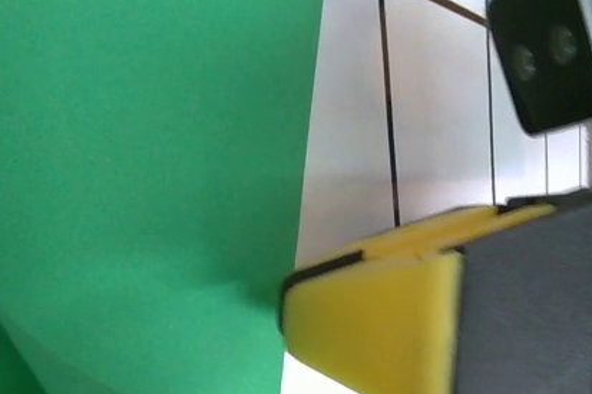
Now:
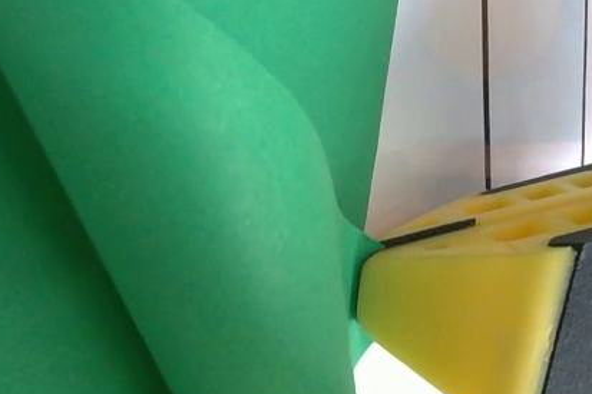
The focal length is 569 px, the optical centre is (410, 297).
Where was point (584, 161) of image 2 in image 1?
[494, 197]
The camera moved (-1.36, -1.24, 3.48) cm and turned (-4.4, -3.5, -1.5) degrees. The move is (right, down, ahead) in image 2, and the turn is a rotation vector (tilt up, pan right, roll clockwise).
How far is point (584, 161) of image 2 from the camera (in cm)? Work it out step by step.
Same point in image 1: (494, 197)
Lens distortion: small
Corrected for the turn = (494, 197) rotated by (4.4, 3.5, 1.5) degrees = (535, 153)
Parallax in x = 535 - 584 = -49 px
Pixels from centre = 535 - 410 = 125 px
Depth = (focal length * move right - pixels from centre * move ahead) / parallax = (569 * (-1.36) - 125 * 3.48) / (-49) = (-773.84 - 435) / (-49) = -1208.84 / (-49) = 24.7 cm
